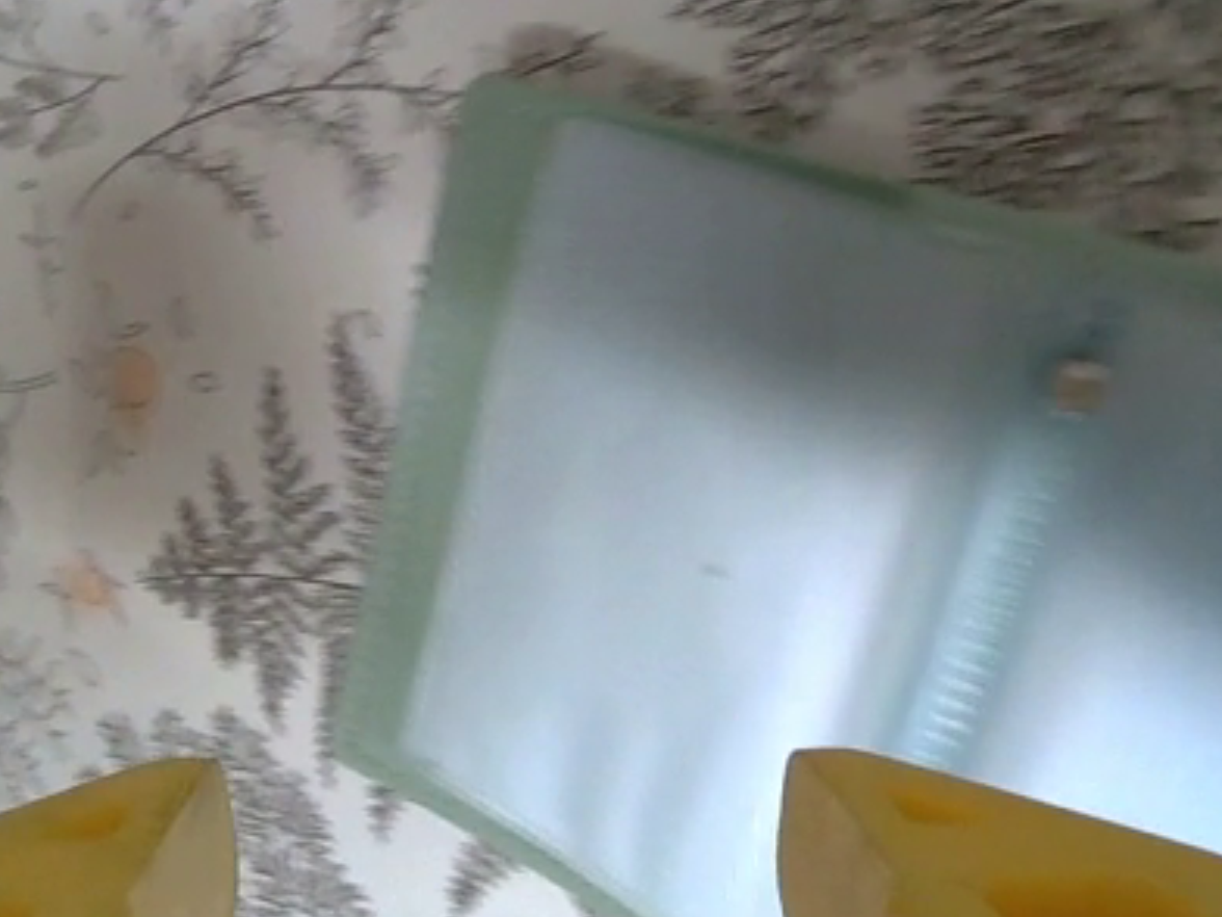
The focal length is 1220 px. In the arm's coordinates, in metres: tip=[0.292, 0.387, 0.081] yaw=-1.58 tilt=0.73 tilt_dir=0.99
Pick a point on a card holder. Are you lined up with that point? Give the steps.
Card holder: at (784, 456)
Going straight down, the gripper lands at: (833, 609)
Gap right in the image: about -0.006 m
Gap up in the image: about 0.018 m
Image right, in the arm's axes = (cos(yaw), sin(yaw)) = (cos(-1.58), sin(-1.58)) = (-0.009, -1.000)
Image up, in the arm's axes = (-sin(yaw), cos(yaw)) = (1.000, -0.009)
Move = gap right * image right + gap up * image up = -0.006 * (-0.009, -1.000) + 0.018 * (1.000, -0.009) = (0.018, 0.006) m
New position = tip + move = (0.292, 0.387) + (0.018, 0.006) = (0.310, 0.393) m
Length of the move = sqrt(0.018^2 + 0.006^2) = 0.019 m
Lined up (within 0.02 m)? 0.019 < 0.02, so yes
